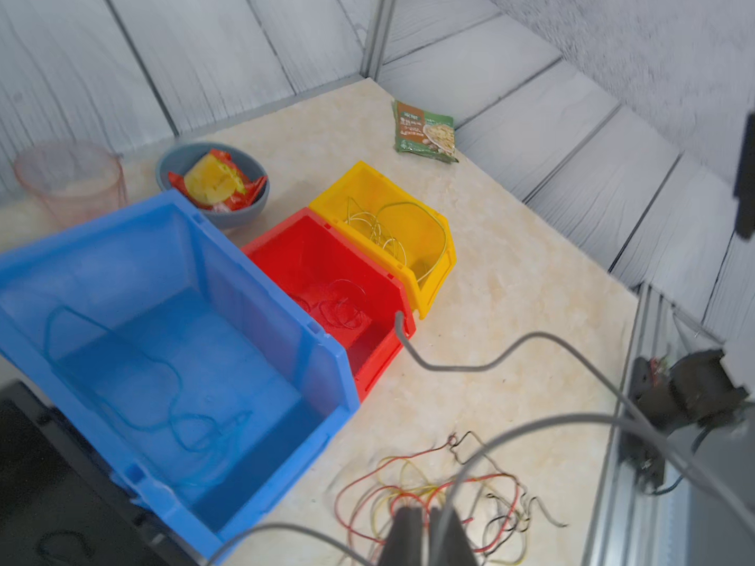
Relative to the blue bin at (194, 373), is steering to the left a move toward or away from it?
toward

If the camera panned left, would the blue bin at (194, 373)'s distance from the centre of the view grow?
no

